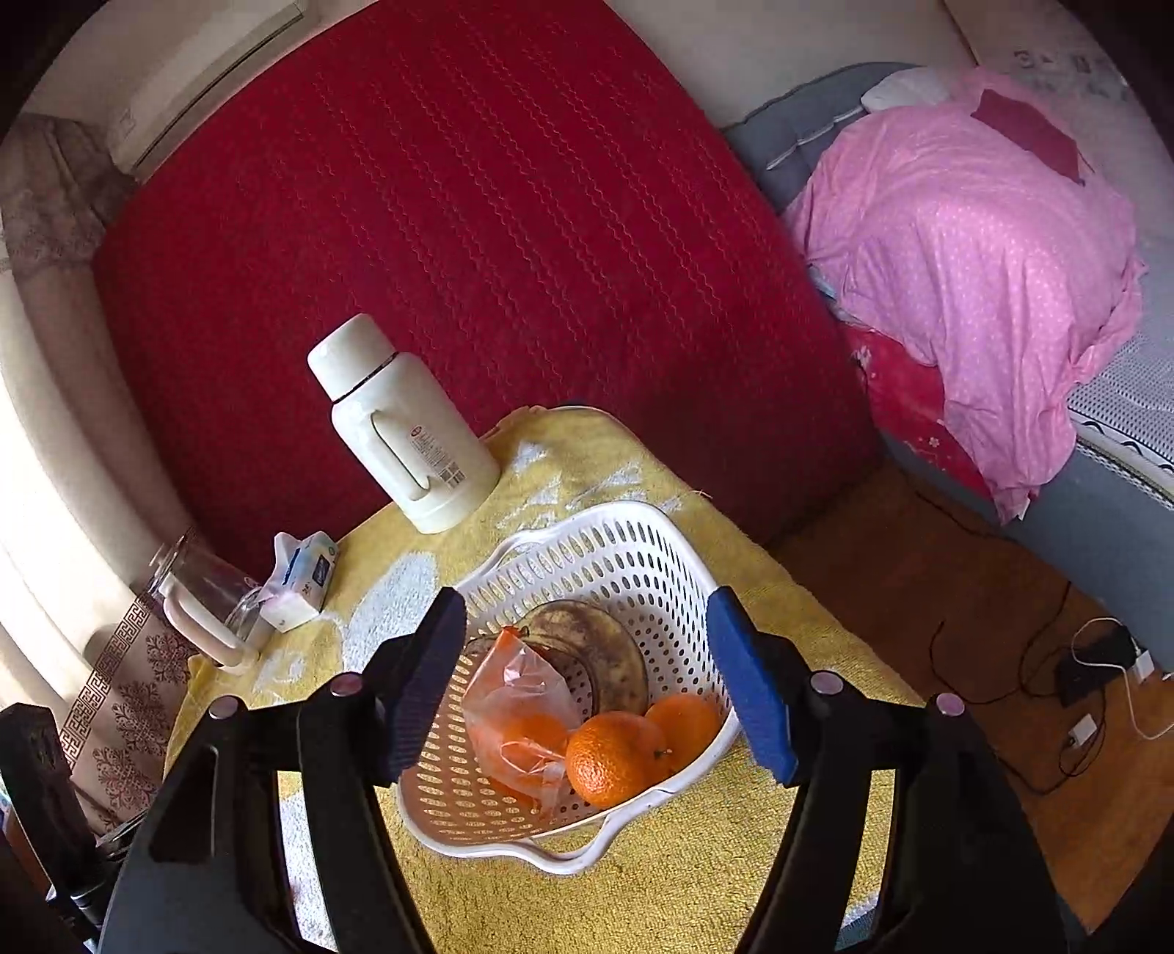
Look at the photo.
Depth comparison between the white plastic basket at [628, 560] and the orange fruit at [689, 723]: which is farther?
The white plastic basket
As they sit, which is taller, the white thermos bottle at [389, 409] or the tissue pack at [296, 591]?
The white thermos bottle
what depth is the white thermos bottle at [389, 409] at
Roughly 16.3 inches
